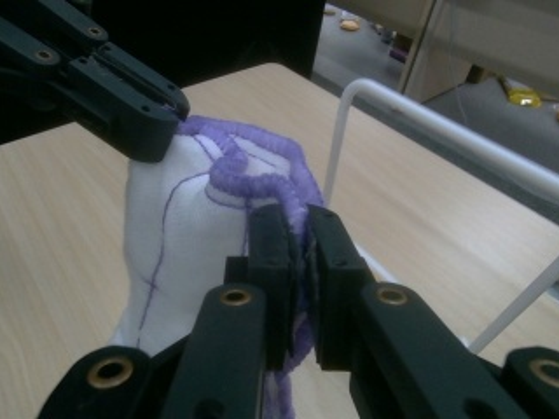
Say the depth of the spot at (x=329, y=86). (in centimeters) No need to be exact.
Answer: 186 cm
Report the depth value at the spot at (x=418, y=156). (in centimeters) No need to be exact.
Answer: 52 cm
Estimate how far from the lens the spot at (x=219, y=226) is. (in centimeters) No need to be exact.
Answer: 11 cm
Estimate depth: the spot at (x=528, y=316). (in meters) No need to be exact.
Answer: 0.36 m
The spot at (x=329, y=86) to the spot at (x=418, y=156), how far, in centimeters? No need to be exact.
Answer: 144 cm
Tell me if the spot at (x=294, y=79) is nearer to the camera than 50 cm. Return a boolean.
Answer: False
